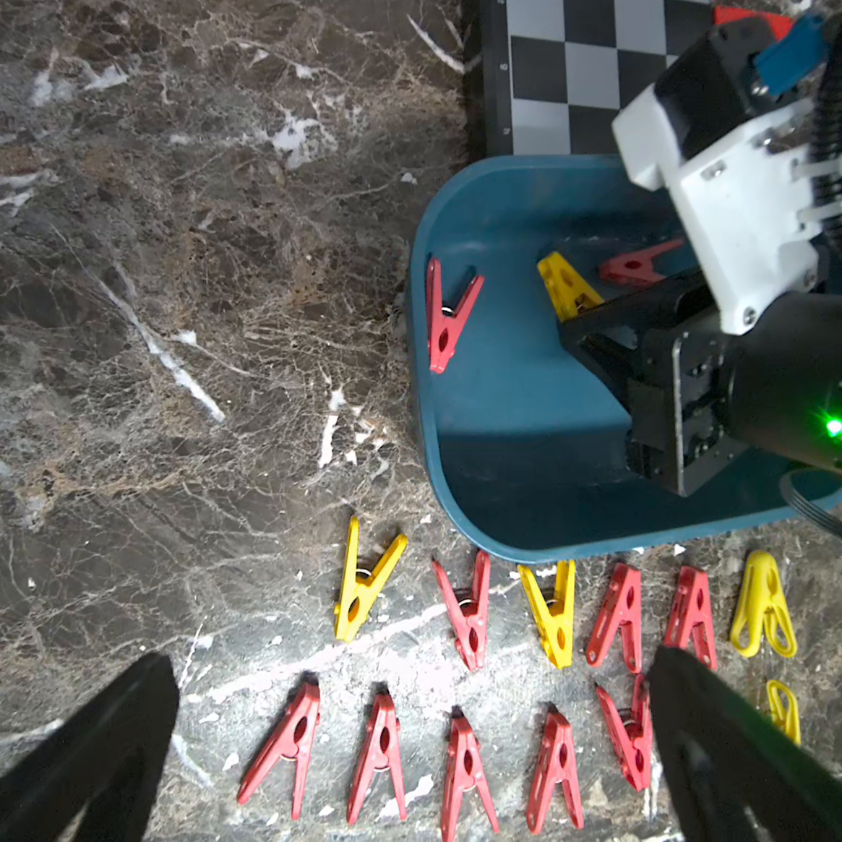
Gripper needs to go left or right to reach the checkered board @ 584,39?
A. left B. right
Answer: B
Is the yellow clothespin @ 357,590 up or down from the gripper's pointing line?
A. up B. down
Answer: B
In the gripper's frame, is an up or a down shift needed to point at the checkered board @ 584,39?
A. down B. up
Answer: B
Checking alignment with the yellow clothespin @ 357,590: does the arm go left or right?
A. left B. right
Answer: A
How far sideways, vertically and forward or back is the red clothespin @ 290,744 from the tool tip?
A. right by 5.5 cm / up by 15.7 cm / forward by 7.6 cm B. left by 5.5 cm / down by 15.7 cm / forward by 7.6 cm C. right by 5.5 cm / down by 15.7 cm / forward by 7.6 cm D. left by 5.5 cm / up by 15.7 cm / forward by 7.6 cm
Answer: B
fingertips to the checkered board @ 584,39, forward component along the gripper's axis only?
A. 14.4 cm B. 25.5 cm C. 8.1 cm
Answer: B
